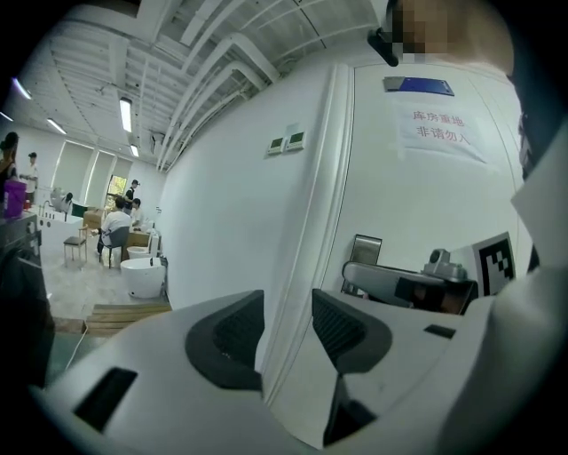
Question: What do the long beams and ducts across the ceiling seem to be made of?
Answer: They seem to be made of metal that has been painted white.

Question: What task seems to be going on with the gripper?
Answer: The gripper seems to be held up to a white door, perhaps to work its handle or lock.

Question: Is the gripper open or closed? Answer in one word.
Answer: Open

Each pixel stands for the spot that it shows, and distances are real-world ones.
Question: Calculate the distance from the spot at (384, 218) to the spot at (210, 125).
Answer: roughly 218.0 cm

Question: Please compute the straight-line distance between the spot near (363, 259) and the spot at (224, 161).
Answer: Roughly 101.3 cm.

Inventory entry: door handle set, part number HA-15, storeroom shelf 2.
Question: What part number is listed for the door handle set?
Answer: The part number listed for the door handle set is HA-15.

